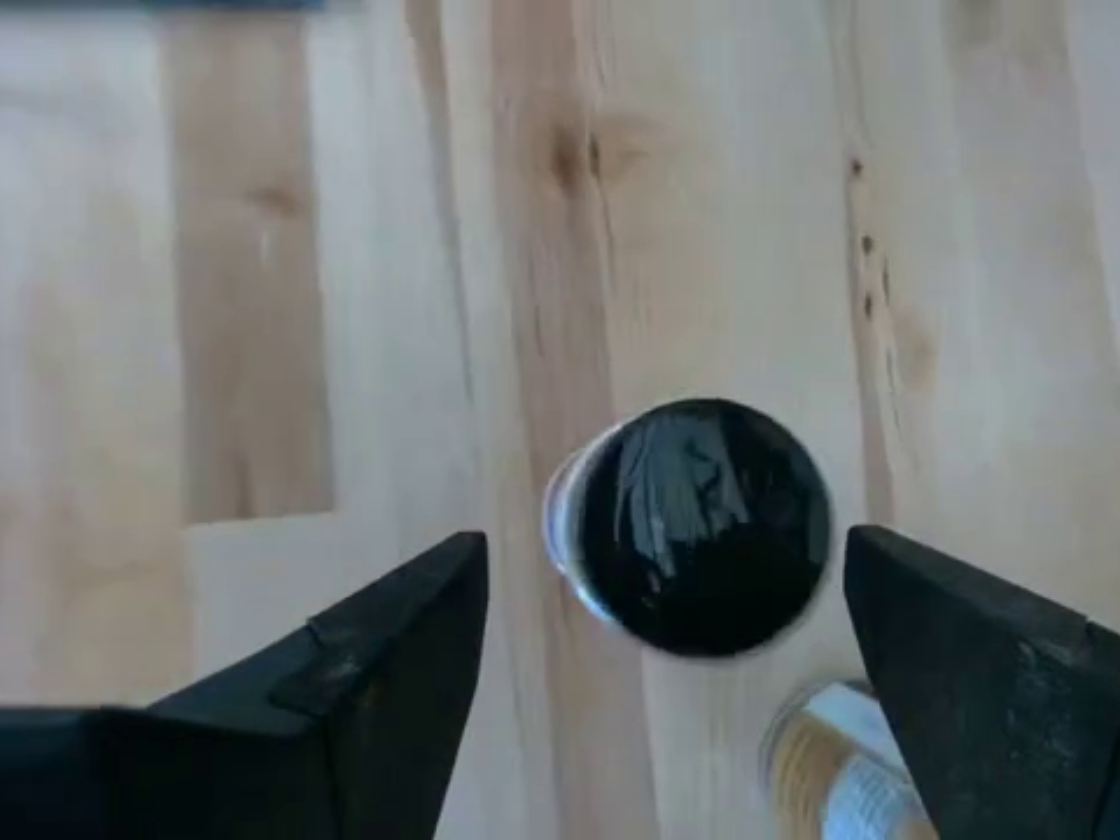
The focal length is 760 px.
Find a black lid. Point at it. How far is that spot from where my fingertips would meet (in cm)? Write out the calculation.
Where the fingertips would meet: pixel (661, 558), depth ≈ 11.0 cm
Black lid: pixel (708, 514), depth ≈ 12.5 cm
Ahead = object depth - fingertip depth = 12.5 - 11.0 = 1.5 cm
Right of the fingertips ≈ 0.9 cm
Down from the fingertips ≈ -0.4 cm
Straight-line distance = √(ahead² + right² + down²) = √(1.5² + 0.9² + (-0.4)²) = 1.8 cm
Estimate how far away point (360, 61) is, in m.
0.244
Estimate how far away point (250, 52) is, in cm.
24.1
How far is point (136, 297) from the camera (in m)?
0.229
